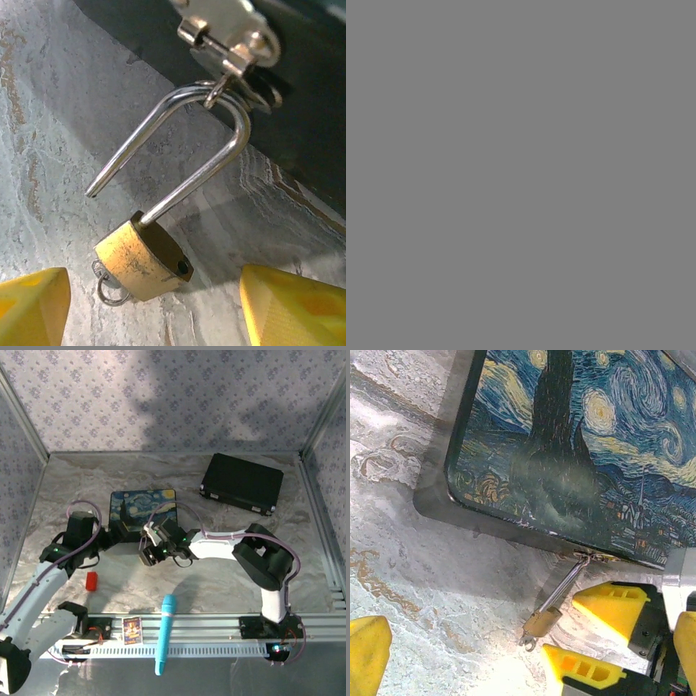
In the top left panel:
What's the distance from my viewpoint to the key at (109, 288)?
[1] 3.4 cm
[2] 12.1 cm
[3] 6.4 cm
2
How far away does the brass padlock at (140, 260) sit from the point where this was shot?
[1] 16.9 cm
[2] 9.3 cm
2
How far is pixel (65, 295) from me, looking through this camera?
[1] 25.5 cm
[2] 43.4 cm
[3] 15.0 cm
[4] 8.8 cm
4
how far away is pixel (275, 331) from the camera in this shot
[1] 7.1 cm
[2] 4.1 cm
1
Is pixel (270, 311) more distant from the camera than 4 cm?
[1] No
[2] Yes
2
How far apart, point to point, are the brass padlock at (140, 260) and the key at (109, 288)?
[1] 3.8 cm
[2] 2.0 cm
1
